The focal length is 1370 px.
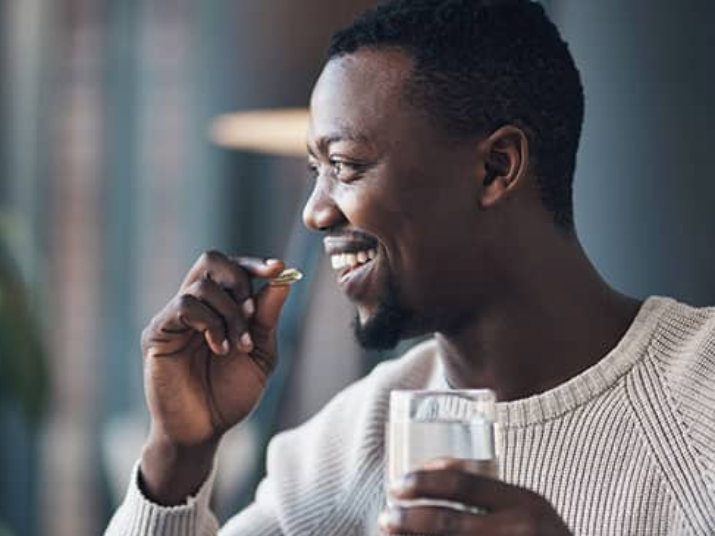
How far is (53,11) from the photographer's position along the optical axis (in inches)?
147

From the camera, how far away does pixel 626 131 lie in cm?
236

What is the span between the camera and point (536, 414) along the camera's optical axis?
4.44 ft

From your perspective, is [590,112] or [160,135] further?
[160,135]

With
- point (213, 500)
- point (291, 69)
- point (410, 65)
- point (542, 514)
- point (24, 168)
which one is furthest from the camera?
point (24, 168)

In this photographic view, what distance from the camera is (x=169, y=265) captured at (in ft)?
12.5

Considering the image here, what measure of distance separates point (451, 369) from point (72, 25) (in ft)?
8.89

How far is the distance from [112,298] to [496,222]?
8.80 ft

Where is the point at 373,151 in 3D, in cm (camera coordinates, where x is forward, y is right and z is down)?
(129, 2, -11)

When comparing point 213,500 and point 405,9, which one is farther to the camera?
point 213,500

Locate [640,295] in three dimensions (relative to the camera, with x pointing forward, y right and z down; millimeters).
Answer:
(2350, 480, 47)

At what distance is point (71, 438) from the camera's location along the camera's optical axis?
3824 millimetres

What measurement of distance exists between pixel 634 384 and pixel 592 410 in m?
0.05

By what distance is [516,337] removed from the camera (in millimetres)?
1352

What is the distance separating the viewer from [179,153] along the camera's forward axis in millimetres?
3824

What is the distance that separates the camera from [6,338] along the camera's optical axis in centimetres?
266

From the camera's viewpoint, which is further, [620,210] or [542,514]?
[620,210]

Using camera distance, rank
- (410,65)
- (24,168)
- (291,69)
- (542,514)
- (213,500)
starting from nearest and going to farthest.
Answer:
(542,514), (410,65), (291,69), (213,500), (24,168)

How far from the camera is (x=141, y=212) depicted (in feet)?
12.8

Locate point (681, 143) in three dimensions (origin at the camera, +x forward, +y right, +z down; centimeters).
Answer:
(232, 54, -21)

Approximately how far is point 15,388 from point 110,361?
3.77ft

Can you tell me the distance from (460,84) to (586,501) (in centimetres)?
41

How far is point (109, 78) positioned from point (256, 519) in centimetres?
258
